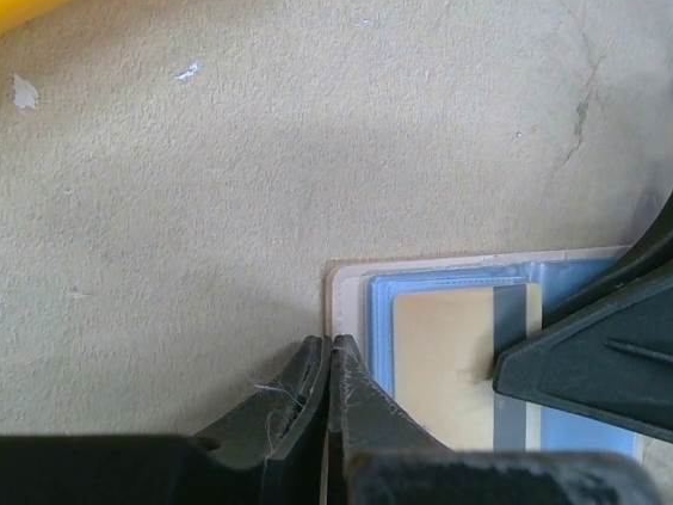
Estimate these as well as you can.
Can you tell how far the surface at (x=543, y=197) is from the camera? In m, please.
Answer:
Its depth is about 0.193 m.
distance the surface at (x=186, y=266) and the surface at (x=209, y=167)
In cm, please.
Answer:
2.6 cm or so.
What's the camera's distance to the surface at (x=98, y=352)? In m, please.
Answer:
Close to 0.127 m.
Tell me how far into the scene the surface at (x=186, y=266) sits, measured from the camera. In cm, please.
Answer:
Estimated at 13.5 cm.
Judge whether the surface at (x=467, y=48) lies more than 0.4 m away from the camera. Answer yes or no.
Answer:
No
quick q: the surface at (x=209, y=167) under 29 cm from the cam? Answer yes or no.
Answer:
Yes
